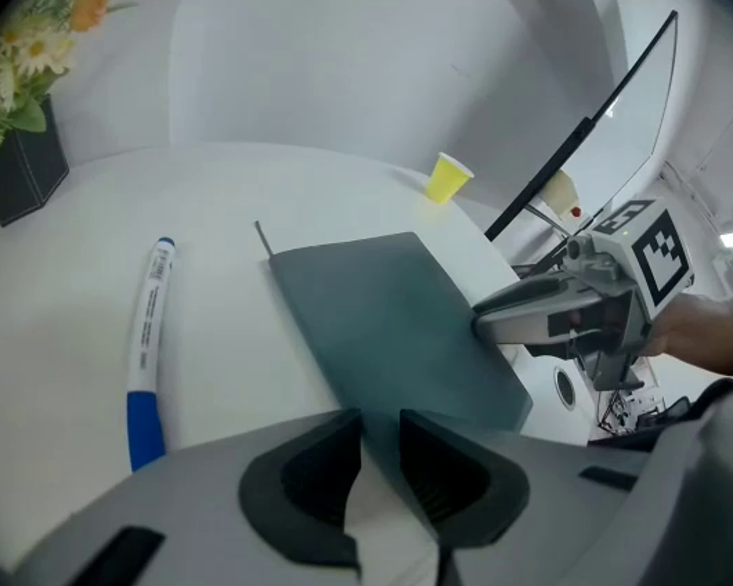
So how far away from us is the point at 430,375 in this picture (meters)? That's 0.129 m.
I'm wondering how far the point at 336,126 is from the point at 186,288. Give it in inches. I'd say 22.0 in.
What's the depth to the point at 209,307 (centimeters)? 11.8 cm from the camera.
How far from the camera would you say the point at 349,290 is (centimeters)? Roughly 14.7 cm.
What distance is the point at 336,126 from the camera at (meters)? It's 0.471 m away.
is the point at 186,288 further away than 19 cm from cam Nope
